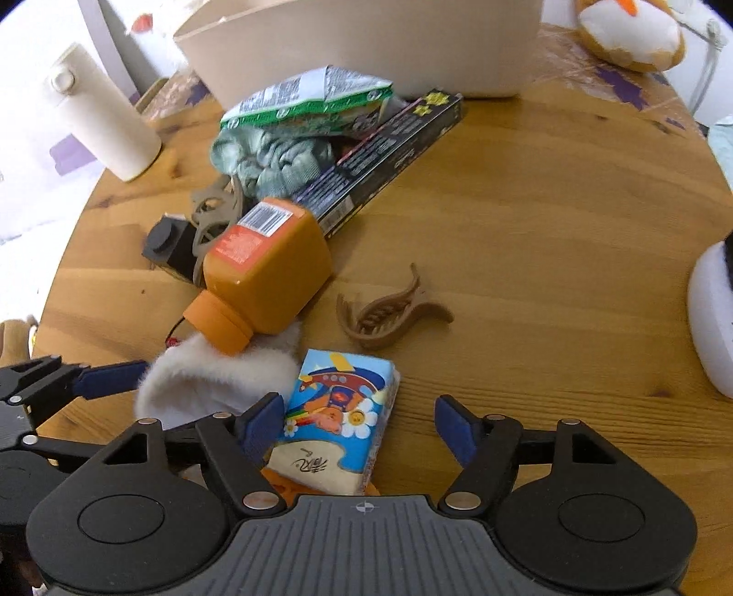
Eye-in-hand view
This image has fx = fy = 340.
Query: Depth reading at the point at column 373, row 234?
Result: 7.8 inches.
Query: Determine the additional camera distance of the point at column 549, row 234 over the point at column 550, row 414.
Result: 1.2 inches.
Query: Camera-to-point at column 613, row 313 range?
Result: 6.3 inches.
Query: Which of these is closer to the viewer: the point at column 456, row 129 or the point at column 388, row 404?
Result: The point at column 388, row 404.
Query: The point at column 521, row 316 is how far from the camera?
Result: 6.6 inches.
